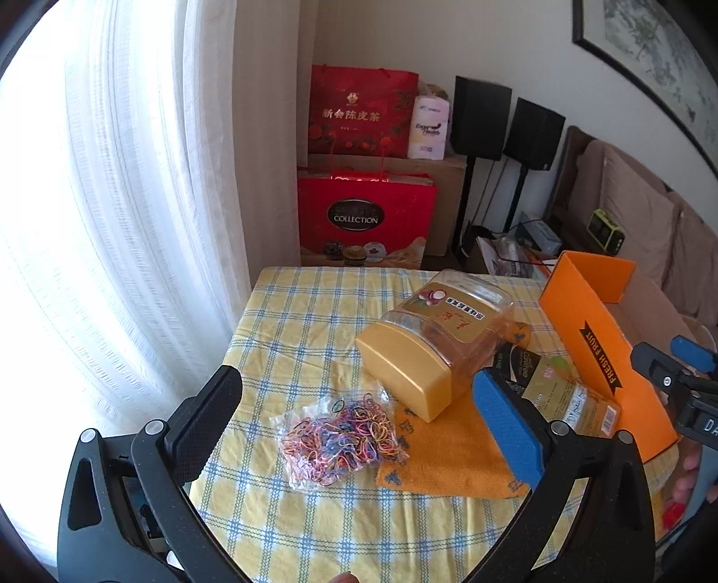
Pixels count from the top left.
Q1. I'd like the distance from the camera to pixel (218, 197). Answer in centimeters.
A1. 25.0 centimeters

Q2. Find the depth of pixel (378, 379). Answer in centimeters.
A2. 24.8 centimeters

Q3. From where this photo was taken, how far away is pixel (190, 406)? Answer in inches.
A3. 2.8 inches

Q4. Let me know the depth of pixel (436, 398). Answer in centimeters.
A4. 19.0 centimeters

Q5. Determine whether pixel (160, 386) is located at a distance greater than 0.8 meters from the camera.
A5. no

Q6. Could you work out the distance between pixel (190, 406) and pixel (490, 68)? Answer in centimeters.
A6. 111.2 centimeters

